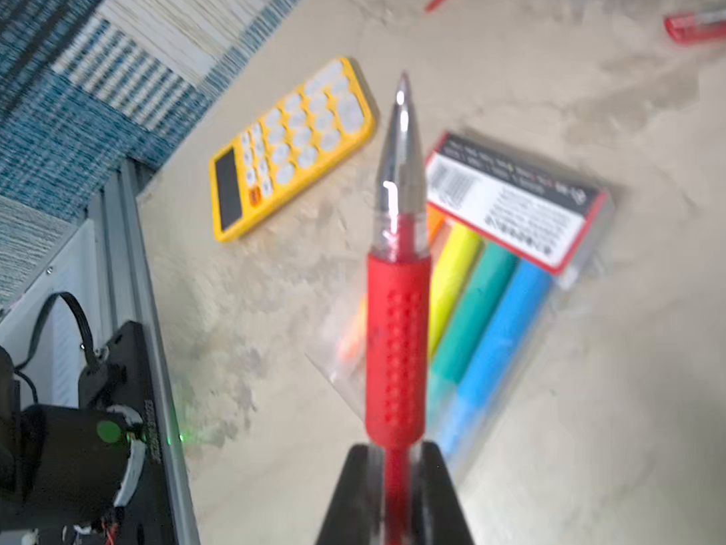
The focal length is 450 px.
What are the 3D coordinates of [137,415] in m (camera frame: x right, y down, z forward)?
(-0.151, 0.088, 0.329)

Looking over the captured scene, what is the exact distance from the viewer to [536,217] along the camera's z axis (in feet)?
0.620

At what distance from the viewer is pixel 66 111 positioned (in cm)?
46.4

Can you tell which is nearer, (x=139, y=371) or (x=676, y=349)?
(x=676, y=349)

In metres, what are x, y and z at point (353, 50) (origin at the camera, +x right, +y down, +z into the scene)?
(-0.007, -0.161, 0.333)

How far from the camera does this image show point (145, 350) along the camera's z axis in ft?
1.195

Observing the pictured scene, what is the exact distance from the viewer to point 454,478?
0.194m

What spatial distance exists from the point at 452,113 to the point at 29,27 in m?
0.402

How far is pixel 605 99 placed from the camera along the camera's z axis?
0.203 m

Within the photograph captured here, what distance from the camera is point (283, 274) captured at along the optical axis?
0.302 metres

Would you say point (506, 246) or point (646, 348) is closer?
point (646, 348)

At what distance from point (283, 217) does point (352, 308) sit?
0.098 m

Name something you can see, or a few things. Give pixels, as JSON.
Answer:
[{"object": "red pen", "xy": [400, 335]}]

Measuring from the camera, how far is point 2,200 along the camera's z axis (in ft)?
1.628

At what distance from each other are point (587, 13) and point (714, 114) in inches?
3.45

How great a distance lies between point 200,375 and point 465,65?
0.838ft

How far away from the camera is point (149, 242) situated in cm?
42.2

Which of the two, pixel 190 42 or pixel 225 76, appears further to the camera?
pixel 225 76
